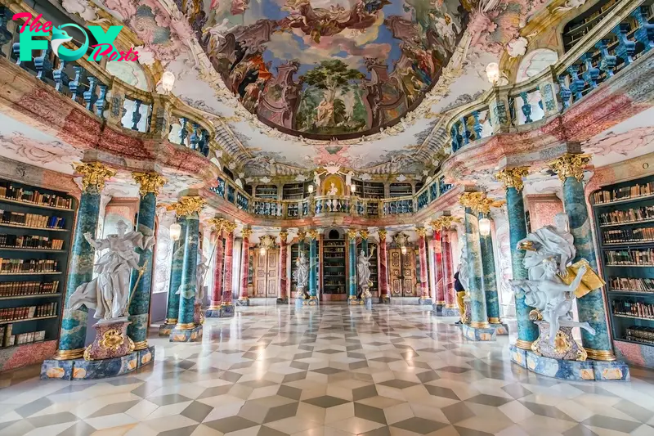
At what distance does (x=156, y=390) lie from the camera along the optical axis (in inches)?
183

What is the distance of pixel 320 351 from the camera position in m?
6.88

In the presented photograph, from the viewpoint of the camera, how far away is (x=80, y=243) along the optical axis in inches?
227

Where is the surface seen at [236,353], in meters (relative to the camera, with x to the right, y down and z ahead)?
(-1.99, 2.98, 6.71)

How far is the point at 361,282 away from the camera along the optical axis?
17.0 meters

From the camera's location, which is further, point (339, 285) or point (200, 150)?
point (339, 285)

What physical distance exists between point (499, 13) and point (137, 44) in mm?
8911

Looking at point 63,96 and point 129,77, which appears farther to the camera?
point 129,77

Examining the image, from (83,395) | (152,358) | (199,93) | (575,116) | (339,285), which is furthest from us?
(339,285)

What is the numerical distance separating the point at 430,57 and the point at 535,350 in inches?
358

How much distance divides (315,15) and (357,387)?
36.3 feet

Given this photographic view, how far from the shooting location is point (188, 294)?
8734 mm

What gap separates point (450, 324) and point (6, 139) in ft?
40.8

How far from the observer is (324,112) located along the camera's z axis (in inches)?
586

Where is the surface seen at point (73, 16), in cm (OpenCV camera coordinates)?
(-564, -448, 679)

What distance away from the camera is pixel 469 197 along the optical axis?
29.1 ft

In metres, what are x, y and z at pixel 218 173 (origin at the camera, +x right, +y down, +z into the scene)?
(-3.07, -1.27, 8.63)

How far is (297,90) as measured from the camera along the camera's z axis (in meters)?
13.8

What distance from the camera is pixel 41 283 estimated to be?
7.29 metres

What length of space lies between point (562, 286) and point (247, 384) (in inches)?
216

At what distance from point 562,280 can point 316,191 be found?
13.3m

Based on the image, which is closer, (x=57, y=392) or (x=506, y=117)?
(x=57, y=392)

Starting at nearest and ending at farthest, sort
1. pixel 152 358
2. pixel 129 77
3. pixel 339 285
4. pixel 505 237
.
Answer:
pixel 152 358
pixel 129 77
pixel 505 237
pixel 339 285
